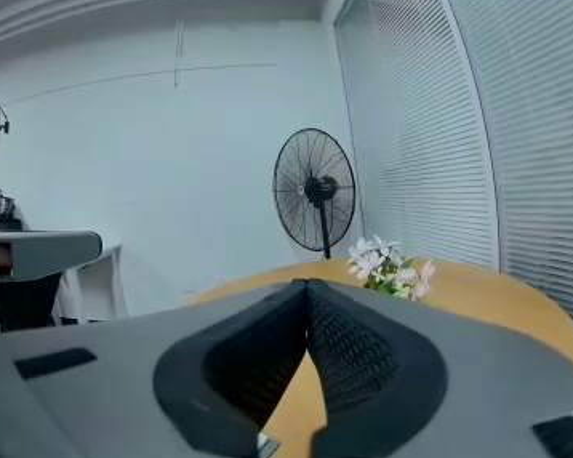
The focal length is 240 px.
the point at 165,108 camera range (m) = 1.72
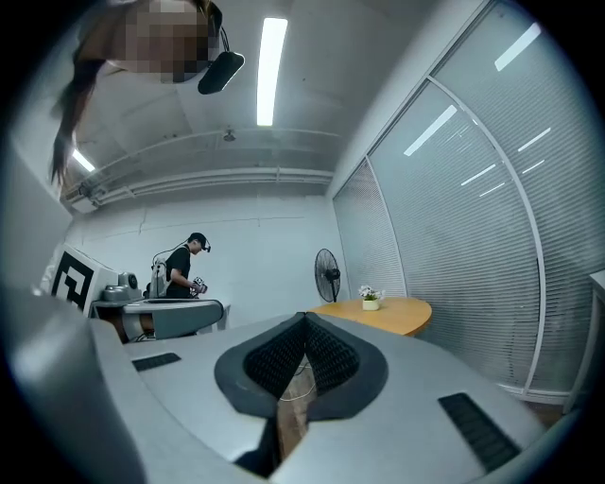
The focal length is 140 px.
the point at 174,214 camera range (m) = 2.17
